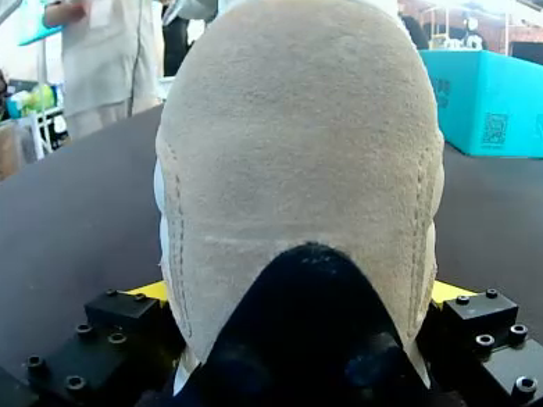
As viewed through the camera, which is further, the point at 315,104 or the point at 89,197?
the point at 89,197

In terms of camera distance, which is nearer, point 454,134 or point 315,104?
point 315,104

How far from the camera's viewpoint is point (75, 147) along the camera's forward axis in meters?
0.418

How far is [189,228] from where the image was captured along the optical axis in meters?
0.068

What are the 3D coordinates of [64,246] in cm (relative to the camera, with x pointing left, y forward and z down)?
(15.4, 17.6, 3.6)

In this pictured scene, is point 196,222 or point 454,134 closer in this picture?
point 196,222

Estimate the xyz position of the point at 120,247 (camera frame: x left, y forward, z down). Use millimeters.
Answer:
(103, 179, 32)

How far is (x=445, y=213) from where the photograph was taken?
19.9 cm

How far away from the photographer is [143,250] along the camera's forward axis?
17.7 centimetres

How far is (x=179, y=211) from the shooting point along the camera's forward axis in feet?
0.225

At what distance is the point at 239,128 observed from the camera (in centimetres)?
6.2

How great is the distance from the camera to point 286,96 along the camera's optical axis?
6.0 cm

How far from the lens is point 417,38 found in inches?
52.82

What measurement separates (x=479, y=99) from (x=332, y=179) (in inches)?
13.67

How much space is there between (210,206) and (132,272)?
4.81 inches

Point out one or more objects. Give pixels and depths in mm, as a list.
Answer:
- shoe (306, 109): 60 mm

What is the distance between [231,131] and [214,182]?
1.2 cm
